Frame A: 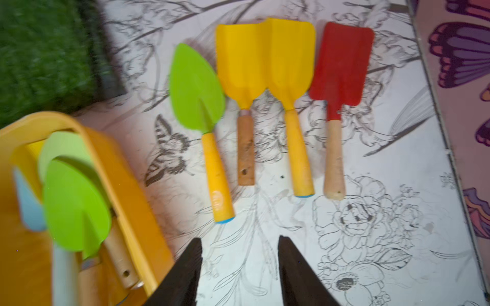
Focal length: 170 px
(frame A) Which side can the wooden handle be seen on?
right
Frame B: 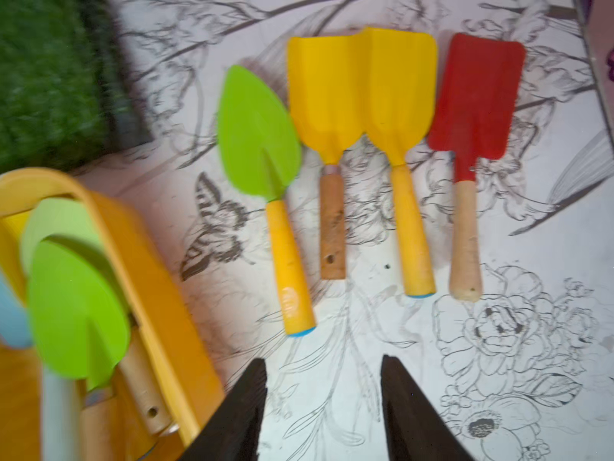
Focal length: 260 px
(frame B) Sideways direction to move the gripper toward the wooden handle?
right
